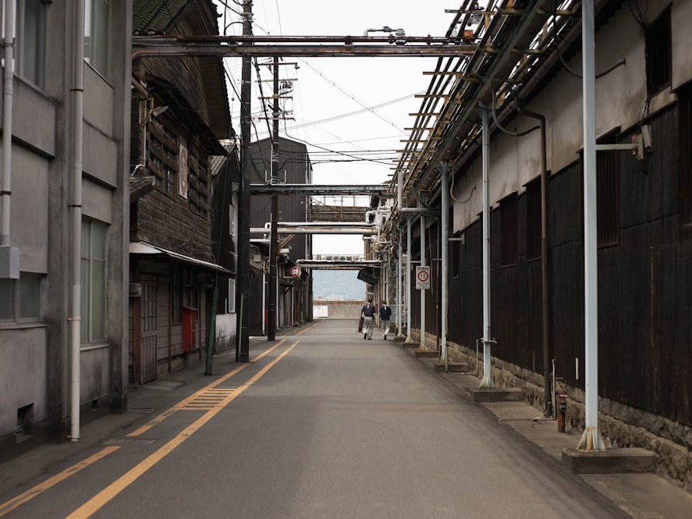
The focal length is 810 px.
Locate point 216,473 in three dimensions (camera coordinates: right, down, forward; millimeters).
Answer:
(-1298, 2143, 8059)

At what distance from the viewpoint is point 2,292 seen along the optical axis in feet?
29.9

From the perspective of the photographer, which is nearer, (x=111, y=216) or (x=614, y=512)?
(x=614, y=512)

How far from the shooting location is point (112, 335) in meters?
12.8

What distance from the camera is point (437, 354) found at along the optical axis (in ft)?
84.0

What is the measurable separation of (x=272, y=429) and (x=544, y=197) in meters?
5.39

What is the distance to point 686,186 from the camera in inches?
298

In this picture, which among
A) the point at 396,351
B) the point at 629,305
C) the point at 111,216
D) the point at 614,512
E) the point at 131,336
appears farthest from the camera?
the point at 396,351

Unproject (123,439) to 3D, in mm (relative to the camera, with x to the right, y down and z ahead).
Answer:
(-2837, 2299, 10248)

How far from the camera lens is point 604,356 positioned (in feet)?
31.9

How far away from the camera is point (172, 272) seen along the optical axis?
2065 cm

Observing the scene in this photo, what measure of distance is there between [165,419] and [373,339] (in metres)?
27.0

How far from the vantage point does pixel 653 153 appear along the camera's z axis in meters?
8.35

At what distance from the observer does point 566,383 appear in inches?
451

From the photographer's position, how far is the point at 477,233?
19452 millimetres

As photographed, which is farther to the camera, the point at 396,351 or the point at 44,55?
the point at 396,351

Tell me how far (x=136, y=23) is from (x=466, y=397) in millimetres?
12056

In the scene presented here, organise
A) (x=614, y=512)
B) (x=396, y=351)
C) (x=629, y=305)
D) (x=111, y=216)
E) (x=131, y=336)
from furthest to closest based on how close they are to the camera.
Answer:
(x=396, y=351) → (x=131, y=336) → (x=111, y=216) → (x=629, y=305) → (x=614, y=512)

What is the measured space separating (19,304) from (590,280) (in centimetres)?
658

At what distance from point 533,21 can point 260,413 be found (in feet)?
22.9

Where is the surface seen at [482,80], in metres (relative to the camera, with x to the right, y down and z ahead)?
(2.24, -2.93, 13.24)

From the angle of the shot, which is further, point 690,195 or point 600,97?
point 600,97

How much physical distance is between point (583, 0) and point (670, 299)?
3280 millimetres
